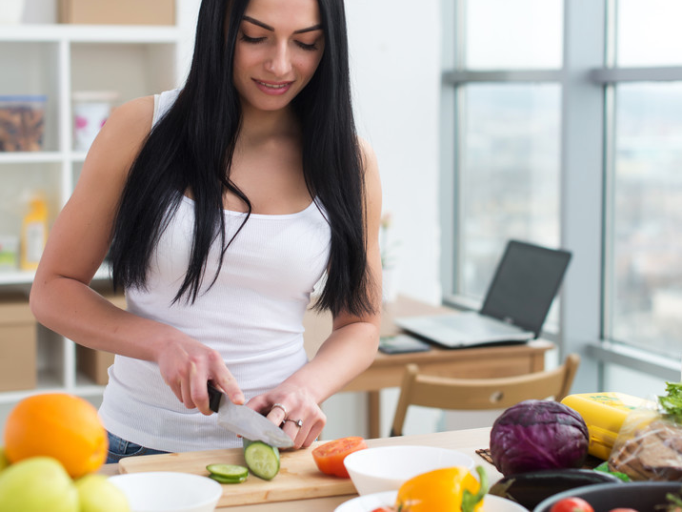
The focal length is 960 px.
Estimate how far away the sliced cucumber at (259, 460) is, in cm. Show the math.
Endpoints: (262, 442), (262, 479)
Real size: about 4.3 cm
Size in pixels = 479 - 442 = 37 px
Depth = focal length * real size / size in pixels = 960 * 4.3 / 37 = 111.6 cm
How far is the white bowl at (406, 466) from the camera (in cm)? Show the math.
Endpoints: (349, 476), (471, 457)
Real size: about 14.1 cm
Size in pixels = sqrt((471 - 349)^2 + (476 - 457)^2) = 123 px
Depth = focal length * real size / size in pixels = 960 * 14.1 / 123 = 110.0 cm
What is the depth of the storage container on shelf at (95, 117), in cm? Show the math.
Endpoints: (85, 91), (85, 151)
Real size: about 20.0 cm
Size in pixels = 151 - 91 = 60 px
Depth = focal length * real size / size in pixels = 960 * 20.0 / 60 = 320.0 cm
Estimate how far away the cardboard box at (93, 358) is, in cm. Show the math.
Endpoints: (113, 295), (93, 383)
Real size: about 29.7 cm
Size in pixels = sqrt((113 - 93)^2 + (383 - 295)^2) = 90 px
Depth = focal length * real size / size in pixels = 960 * 29.7 / 90 = 316.8 cm
